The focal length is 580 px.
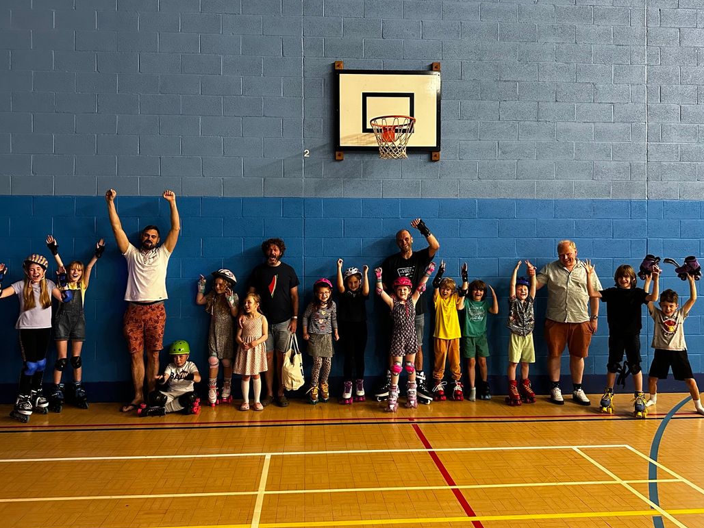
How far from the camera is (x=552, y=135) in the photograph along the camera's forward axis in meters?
7.67

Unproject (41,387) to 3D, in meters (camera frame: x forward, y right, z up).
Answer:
(6.84, -3.67, -1.46)

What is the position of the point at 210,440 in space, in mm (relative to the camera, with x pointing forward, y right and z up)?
(5793, -1406, -1747)

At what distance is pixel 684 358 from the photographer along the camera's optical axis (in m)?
6.58

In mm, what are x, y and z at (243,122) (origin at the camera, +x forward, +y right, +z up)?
(7304, -1380, 1793)

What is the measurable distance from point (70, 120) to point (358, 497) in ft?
18.6

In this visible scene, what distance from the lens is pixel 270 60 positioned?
24.0 ft

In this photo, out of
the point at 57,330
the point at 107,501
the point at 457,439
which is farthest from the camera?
the point at 57,330

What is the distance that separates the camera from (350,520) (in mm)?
4108

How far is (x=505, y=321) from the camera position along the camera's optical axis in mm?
7565

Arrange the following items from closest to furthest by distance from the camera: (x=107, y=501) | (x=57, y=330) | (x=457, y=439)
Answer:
(x=107, y=501), (x=457, y=439), (x=57, y=330)

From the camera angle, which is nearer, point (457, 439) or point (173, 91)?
point (457, 439)

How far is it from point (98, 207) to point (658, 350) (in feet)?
22.7

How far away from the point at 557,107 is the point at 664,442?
14.1 feet

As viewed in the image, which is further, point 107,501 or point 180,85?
point 180,85

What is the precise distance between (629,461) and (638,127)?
462 cm

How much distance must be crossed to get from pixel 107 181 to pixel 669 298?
6823 millimetres

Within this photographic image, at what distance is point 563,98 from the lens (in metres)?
7.66

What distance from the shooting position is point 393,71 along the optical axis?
741cm

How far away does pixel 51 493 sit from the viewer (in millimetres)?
4531

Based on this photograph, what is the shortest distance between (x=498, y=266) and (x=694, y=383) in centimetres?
254

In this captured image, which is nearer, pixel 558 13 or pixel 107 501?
pixel 107 501

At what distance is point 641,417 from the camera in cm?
656
